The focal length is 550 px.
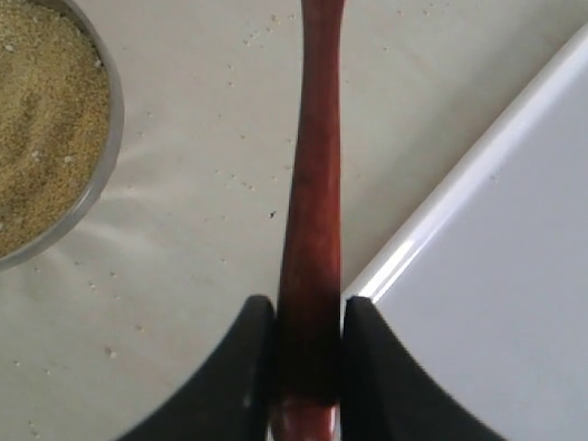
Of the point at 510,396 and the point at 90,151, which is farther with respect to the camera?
the point at 510,396

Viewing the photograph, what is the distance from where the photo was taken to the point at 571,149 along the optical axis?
30.6cm

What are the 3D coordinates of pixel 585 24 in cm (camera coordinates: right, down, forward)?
(17.2, -11.6, 31.8)

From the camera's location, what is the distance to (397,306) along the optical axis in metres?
0.293

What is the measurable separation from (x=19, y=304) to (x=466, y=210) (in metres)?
0.238

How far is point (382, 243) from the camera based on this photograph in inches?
11.72

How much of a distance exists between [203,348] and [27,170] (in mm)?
120

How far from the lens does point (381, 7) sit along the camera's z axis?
1.025ft

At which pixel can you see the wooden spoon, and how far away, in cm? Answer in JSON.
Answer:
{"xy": [314, 202], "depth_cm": 11.1}

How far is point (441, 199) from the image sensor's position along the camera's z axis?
0.967ft

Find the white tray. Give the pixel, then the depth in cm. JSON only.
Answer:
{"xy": [537, 281], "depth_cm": 29.7}

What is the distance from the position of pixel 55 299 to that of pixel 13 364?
3.6cm

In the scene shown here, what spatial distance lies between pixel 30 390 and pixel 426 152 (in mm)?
238

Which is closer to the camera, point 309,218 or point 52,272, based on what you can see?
point 309,218

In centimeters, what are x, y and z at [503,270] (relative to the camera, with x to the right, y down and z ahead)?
(11.4, 2.7, 29.7)

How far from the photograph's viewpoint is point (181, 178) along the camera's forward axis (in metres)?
0.297

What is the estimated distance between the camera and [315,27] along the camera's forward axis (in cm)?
12.1

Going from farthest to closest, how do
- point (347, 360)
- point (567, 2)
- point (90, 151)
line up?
point (567, 2) > point (90, 151) > point (347, 360)

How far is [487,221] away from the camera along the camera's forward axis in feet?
0.984
